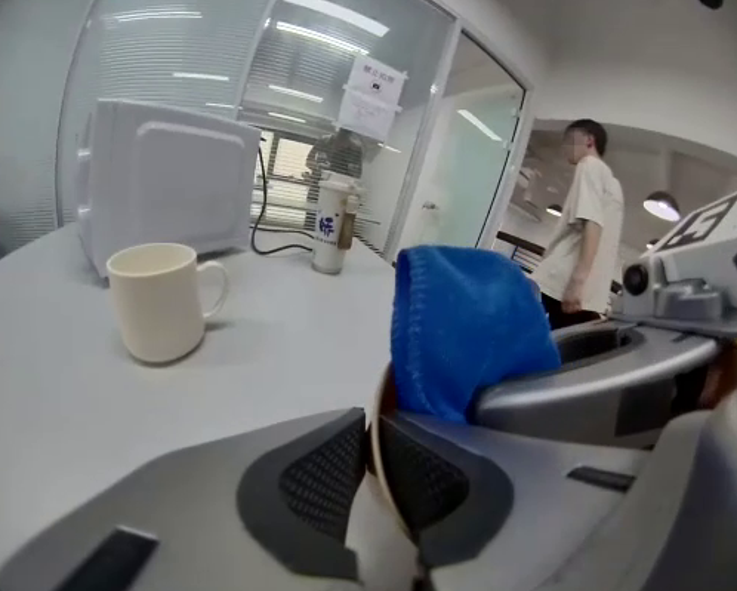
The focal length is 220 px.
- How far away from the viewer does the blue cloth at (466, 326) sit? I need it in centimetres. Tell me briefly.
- The estimated depth of the blue cloth at (466, 326) from the camera is 8.0 centimetres.
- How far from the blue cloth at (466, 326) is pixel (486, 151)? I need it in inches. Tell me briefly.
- Between pixel (486, 151) and the blue cloth at (466, 326), the distance is 87.0 inches.
